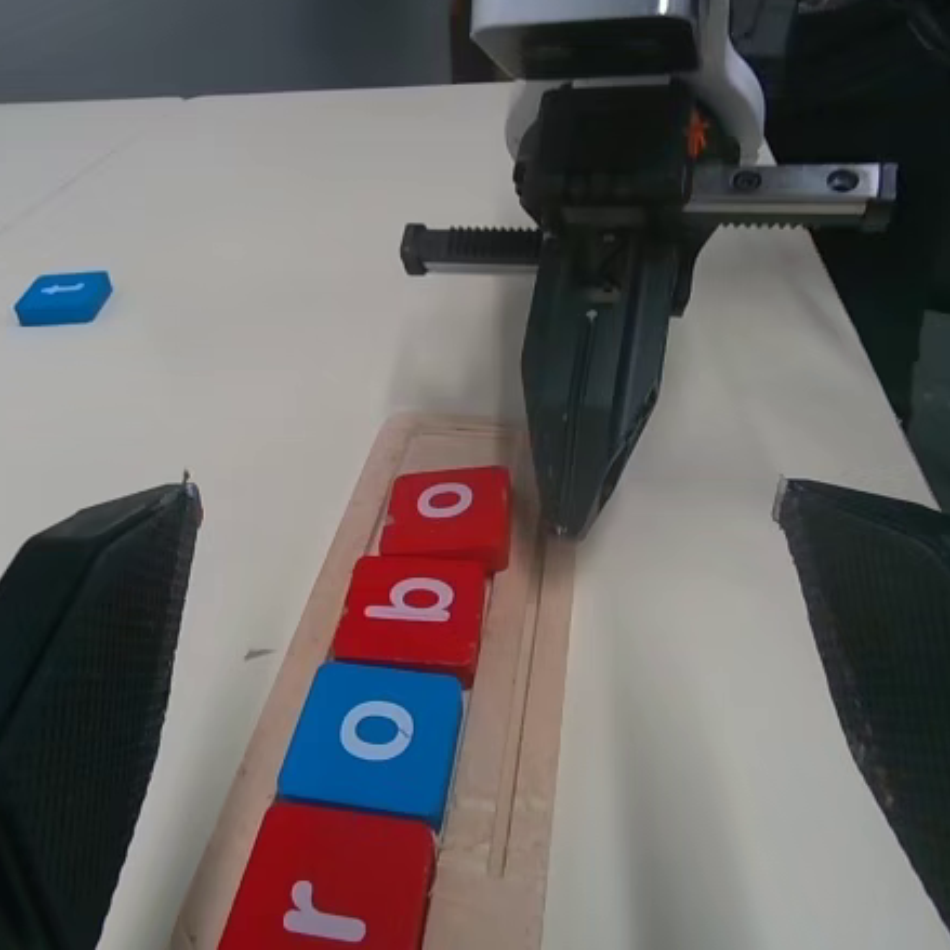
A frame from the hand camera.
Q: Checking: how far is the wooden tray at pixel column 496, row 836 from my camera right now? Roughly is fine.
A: 6 inches
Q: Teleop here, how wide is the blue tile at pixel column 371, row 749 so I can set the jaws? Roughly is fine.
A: 1 inch
